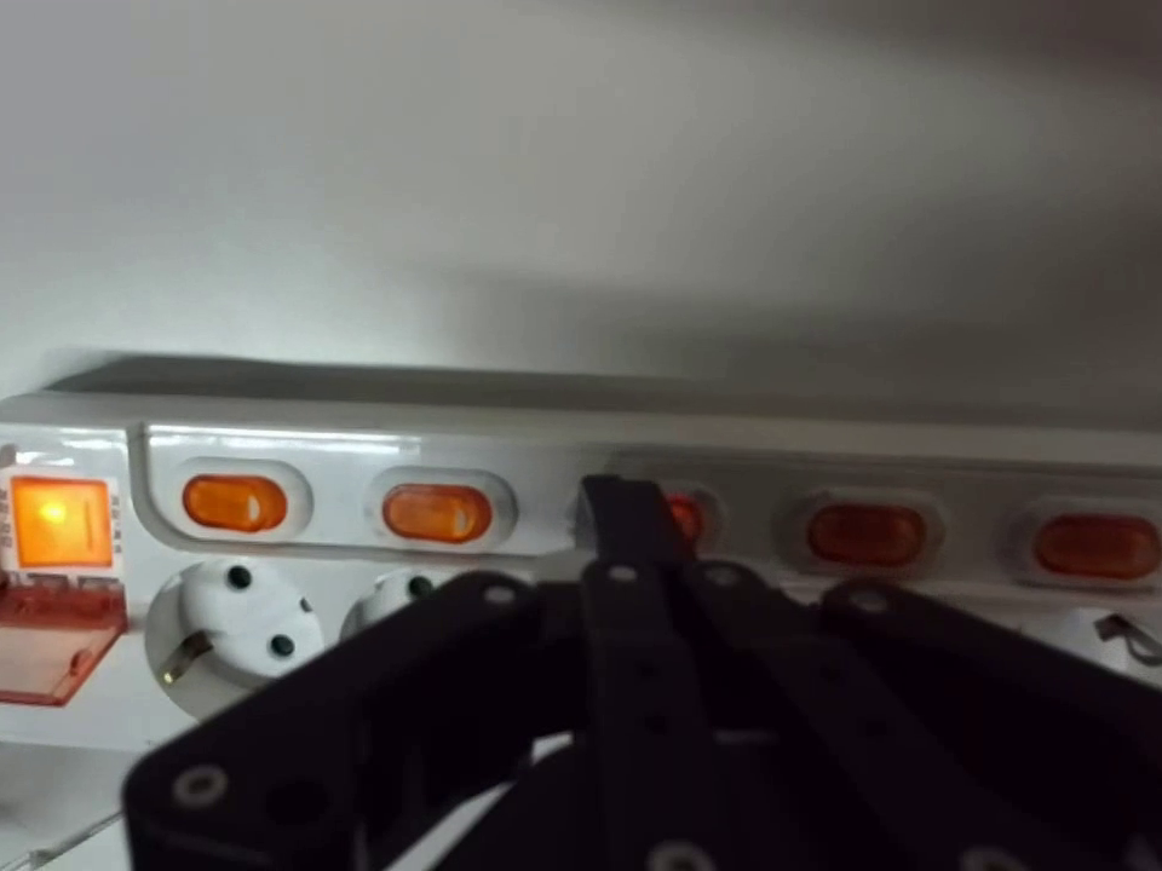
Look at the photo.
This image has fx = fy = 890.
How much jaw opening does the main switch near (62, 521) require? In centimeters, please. 2.3
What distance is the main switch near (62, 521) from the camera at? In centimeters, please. 19.1
